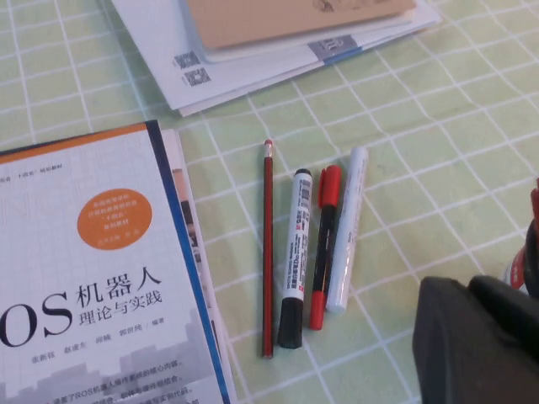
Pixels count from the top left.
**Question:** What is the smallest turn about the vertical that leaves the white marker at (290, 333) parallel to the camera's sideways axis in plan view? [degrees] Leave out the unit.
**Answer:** 84

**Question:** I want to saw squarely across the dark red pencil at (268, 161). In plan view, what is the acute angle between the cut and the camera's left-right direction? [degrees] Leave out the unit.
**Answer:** 1

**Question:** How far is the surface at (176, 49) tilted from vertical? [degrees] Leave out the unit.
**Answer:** 89

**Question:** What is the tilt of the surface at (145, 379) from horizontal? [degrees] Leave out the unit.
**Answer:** 1

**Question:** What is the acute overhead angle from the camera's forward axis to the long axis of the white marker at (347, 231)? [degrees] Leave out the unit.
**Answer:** 12

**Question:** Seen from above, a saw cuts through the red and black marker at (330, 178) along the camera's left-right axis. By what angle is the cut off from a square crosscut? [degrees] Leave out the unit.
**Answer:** 7

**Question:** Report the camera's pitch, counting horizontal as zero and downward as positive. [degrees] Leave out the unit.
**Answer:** 55

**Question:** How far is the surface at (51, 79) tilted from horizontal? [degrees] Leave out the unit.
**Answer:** 0

